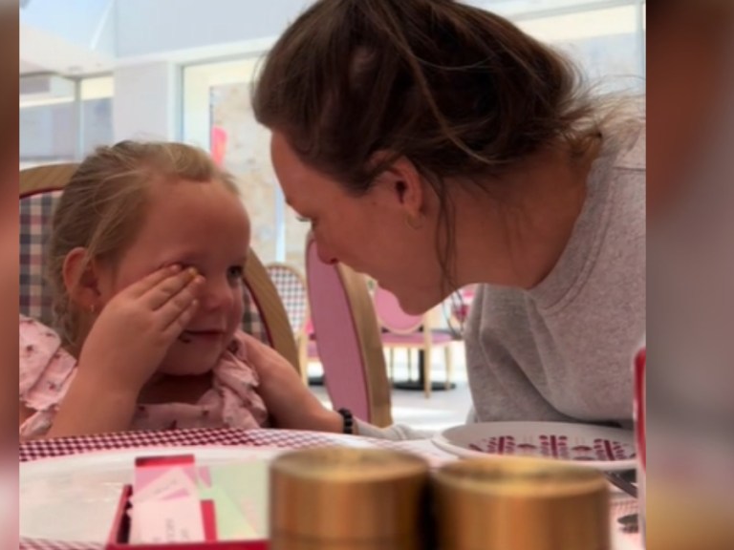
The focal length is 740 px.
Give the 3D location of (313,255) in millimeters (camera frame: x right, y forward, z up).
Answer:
(-68, 931, 25)

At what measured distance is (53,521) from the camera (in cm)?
27

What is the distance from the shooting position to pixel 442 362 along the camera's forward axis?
58.8 inches

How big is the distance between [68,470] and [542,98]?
0.42 meters

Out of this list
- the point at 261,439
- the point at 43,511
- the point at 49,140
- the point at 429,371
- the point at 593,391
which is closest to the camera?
the point at 43,511

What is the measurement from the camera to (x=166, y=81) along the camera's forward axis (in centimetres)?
101

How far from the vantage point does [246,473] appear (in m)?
0.25

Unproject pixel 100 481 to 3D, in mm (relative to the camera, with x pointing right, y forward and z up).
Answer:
(-118, 323, -92)

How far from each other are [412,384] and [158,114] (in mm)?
803

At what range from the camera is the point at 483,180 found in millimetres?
597

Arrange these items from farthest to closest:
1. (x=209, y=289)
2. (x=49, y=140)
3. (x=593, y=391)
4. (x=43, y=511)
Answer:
(x=209, y=289)
(x=593, y=391)
(x=49, y=140)
(x=43, y=511)

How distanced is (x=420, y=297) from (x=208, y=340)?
0.20 m

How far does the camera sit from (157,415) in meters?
0.59

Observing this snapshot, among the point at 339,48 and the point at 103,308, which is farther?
the point at 103,308

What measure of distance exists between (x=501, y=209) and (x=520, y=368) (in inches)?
7.3

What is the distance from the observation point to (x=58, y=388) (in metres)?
0.59

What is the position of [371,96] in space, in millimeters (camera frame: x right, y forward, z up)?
(3, 494, 119)

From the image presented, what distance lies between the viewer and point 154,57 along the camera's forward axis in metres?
0.92

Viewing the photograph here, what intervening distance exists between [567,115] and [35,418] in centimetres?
47

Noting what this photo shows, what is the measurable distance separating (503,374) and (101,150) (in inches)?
17.9

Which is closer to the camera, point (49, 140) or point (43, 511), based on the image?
point (43, 511)

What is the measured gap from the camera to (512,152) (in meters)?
0.59
